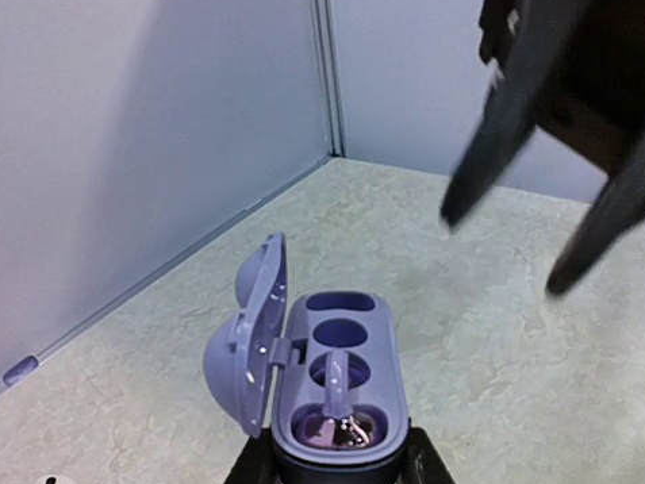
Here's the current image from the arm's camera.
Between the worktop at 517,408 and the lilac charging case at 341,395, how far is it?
0.400 m
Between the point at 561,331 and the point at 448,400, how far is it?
0.170 m
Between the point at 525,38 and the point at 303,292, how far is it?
0.539 m
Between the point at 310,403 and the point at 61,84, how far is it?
0.590 m
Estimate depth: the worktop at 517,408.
0.410 m
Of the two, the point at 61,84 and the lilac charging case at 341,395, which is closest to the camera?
The lilac charging case at 341,395
